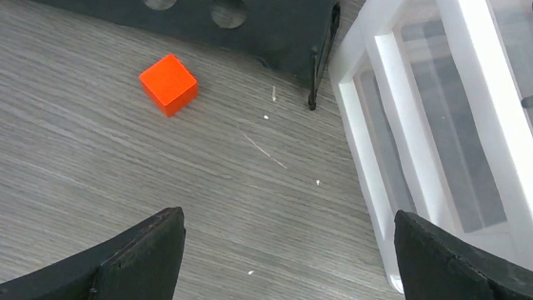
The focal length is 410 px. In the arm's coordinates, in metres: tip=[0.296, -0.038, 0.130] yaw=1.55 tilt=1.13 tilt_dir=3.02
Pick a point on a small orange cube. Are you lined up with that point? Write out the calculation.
Small orange cube: at (167, 79)
Where the gripper would land if lowered straight down: (250, 244)
Gap right in the picture ≈ -0.055 m
Gap up in the picture ≈ 0.094 m
Picture right, in the arm's axes = (cos(yaw), sin(yaw)) = (cos(1.55), sin(1.55)) = (0.021, 1.000)
Picture up, in the arm's axes = (-sin(yaw), cos(yaw)) = (-1.000, 0.021)
Move = gap right · picture right + gap up · picture up = -0.055 · (0.021, 1.000) + 0.094 · (-1.000, 0.021) = (-0.095, -0.053) m
Goal = tip + move = (0.296, -0.038) + (-0.095, -0.053) = (0.201, -0.091) m
Length of the move = √((-0.095)² + (-0.053)²) = 0.109 m
Lined up (within 0.02 m)? 0.109 ≥ 0.02, so no
